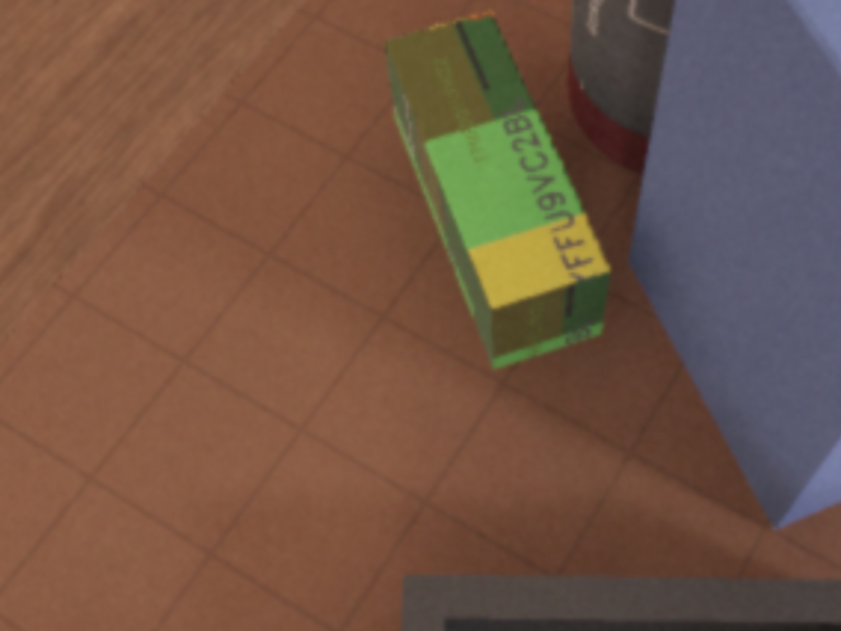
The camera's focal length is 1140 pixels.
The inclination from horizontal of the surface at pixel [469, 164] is 0 degrees.
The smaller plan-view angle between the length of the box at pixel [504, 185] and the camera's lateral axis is 72 degrees.
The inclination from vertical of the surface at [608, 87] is 0 degrees.
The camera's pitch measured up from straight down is 27 degrees.
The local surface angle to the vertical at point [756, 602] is 90 degrees.
